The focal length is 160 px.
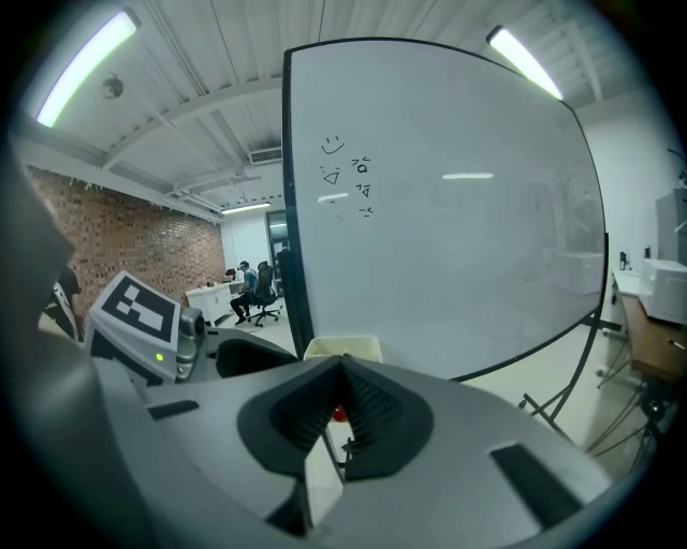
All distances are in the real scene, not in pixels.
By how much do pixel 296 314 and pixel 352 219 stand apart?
19.1cm

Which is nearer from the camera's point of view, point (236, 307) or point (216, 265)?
point (236, 307)

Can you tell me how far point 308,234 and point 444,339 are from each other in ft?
1.052

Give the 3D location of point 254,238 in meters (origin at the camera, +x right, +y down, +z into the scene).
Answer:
(-1.957, -0.767, 3.289)

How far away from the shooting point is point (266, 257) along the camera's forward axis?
3332mm

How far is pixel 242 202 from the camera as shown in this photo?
3221mm

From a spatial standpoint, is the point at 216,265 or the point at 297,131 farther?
the point at 216,265

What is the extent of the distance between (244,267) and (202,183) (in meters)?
1.766

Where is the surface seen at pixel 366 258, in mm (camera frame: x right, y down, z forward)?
(38, -23, 263)

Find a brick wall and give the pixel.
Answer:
[117,236]

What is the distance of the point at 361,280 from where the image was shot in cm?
26.9

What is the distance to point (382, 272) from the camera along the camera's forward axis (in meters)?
0.264

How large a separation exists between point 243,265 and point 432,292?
137.26 inches

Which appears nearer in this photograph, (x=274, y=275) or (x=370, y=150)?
(x=370, y=150)

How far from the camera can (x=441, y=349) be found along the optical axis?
10.76 inches

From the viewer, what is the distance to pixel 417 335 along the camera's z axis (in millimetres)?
273

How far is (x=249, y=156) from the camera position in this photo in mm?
1786

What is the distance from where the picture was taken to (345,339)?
0.281 meters
